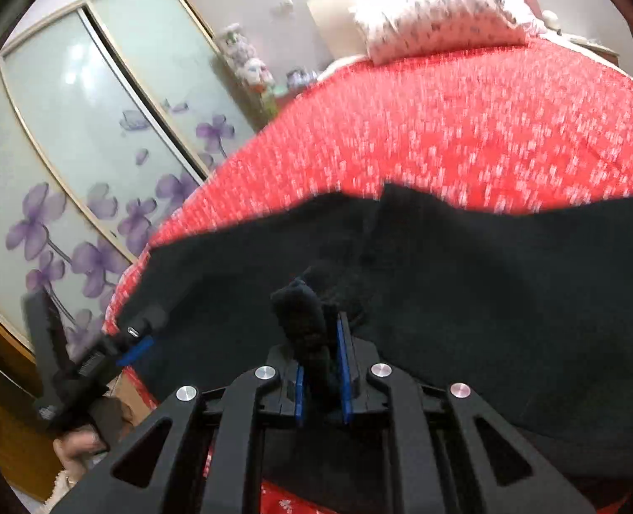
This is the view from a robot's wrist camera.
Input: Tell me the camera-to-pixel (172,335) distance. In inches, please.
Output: 9.2
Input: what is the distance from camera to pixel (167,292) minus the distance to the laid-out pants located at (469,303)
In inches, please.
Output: 5.8
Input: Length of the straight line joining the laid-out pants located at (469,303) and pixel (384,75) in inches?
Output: 36.2
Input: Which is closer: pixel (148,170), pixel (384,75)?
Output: pixel (384,75)
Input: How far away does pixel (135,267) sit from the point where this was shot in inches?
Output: 19.1
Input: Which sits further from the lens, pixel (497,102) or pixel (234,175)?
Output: pixel (234,175)
